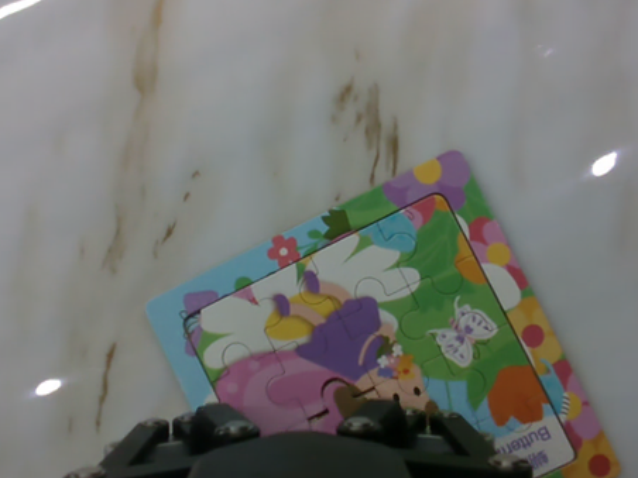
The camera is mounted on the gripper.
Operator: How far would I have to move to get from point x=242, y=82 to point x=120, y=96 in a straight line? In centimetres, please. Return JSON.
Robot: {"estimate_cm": 5.3}
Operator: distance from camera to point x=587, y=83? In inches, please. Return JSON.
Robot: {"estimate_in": 10.4}
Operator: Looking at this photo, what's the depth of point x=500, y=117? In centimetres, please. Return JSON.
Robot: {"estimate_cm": 26.6}
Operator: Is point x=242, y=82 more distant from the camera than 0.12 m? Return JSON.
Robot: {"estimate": true}
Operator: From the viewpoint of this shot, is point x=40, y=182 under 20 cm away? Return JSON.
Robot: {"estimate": false}
